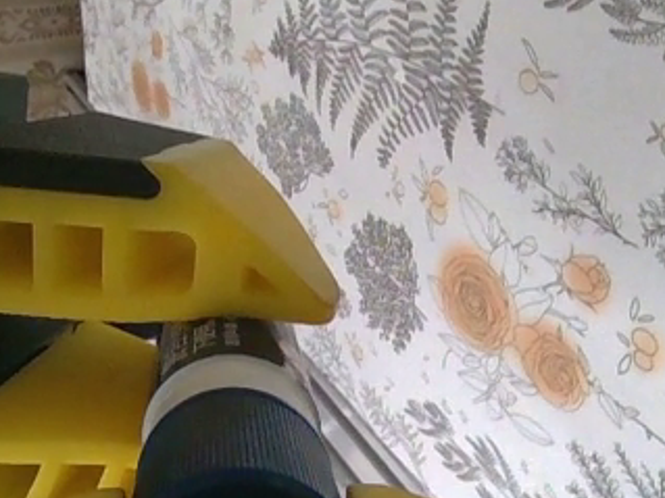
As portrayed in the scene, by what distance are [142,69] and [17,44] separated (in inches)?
9.09

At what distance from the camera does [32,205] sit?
4.55 inches

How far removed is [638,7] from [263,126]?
0.238m

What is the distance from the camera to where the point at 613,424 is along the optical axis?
276mm

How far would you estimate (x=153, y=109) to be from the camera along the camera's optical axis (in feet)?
1.902

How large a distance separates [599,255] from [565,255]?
0.045 feet

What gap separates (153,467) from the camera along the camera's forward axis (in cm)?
8.7

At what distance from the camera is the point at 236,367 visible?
0.347 feet

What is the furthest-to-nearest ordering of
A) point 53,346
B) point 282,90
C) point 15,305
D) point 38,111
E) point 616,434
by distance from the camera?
point 38,111
point 282,90
point 616,434
point 53,346
point 15,305

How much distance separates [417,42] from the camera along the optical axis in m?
0.311

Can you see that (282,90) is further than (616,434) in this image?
Yes

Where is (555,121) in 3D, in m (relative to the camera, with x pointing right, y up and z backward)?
(0.069, 0.040, -0.264)

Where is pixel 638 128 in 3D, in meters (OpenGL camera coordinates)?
(0.085, 0.034, -0.239)

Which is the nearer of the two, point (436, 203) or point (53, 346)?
point (53, 346)

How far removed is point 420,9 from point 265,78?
0.442 feet

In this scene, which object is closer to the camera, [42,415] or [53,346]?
[42,415]

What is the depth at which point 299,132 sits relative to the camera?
0.405 metres

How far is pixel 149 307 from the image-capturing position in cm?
12.3

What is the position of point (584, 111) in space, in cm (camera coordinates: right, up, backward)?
(7.5, 4.2, -25.4)

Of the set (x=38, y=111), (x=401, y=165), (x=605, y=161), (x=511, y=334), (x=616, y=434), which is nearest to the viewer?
(x=605, y=161)

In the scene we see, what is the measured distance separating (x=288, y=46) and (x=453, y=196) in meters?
0.128

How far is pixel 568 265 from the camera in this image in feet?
0.904

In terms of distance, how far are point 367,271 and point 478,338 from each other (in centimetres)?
7.4
